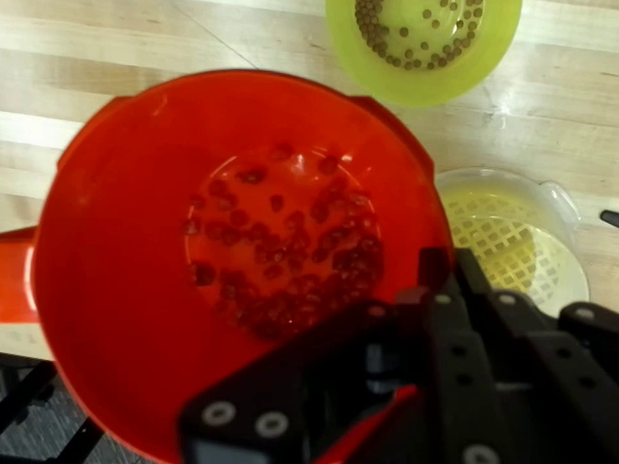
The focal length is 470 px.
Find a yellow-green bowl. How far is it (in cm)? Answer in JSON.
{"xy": [420, 86], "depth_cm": 33.3}
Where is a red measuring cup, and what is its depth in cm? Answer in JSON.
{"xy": [85, 272], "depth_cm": 17.3}
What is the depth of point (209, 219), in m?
0.20
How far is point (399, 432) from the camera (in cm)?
8.5
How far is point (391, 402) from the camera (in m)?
0.12
